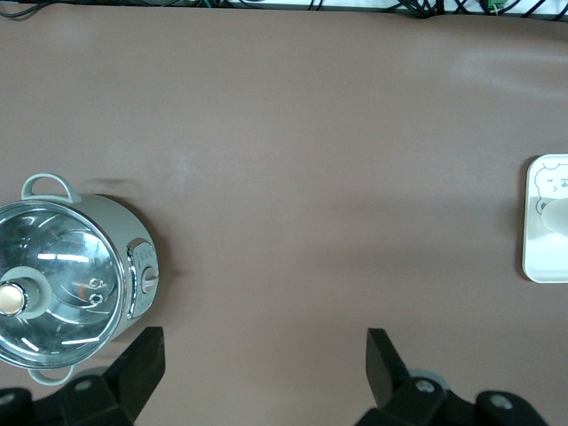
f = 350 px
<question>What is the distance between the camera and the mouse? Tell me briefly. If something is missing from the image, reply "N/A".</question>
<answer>N/A</answer>
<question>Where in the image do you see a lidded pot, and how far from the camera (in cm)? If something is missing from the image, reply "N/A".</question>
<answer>(x=63, y=280), 55.1 cm</answer>
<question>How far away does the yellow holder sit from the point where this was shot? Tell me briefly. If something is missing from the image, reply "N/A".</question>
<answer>N/A</answer>
